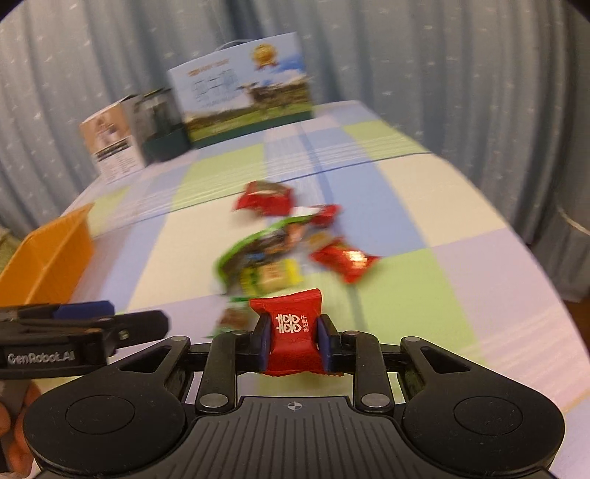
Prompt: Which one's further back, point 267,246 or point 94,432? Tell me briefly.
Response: Point 267,246, by depth.

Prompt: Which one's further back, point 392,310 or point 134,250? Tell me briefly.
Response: Point 134,250, by depth.

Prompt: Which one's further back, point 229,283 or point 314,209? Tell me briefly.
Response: Point 314,209, by depth.

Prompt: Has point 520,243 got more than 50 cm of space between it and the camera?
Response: nope

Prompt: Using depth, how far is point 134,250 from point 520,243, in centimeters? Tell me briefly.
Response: Best guess: 44.6 cm.

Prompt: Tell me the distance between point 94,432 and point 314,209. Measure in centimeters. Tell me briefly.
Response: roughly 24.7 cm

